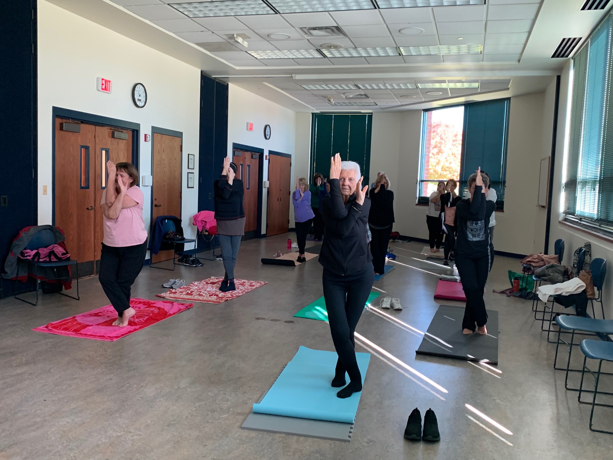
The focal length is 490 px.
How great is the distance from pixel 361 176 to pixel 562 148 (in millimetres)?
6417

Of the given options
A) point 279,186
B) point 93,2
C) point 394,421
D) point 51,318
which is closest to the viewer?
point 394,421

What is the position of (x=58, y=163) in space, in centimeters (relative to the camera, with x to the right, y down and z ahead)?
(-314, -84, 627)

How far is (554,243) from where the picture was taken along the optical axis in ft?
26.4

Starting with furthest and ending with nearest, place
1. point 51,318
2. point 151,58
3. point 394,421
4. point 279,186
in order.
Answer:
1. point 279,186
2. point 151,58
3. point 51,318
4. point 394,421

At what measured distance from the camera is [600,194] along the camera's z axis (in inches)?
222

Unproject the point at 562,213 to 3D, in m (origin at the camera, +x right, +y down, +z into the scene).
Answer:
(4.03, -0.26, 7.79)

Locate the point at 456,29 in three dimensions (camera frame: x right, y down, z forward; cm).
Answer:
(200, -268, 662)

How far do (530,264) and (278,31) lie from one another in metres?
4.63

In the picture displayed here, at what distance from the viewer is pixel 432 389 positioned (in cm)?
352

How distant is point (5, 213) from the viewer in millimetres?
5586

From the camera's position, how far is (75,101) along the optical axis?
6.43 metres

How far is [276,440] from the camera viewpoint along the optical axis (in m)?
2.76

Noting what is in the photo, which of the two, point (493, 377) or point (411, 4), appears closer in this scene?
point (493, 377)

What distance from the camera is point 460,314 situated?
561 centimetres

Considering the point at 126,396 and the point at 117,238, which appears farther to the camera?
the point at 117,238

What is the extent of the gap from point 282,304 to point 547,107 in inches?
272

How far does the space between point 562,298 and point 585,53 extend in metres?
3.68

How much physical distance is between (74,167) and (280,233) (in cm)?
777

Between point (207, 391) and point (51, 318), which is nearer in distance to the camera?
point (207, 391)

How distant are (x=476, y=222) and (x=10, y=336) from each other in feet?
14.1

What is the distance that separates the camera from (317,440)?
2770mm

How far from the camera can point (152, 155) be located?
8109mm
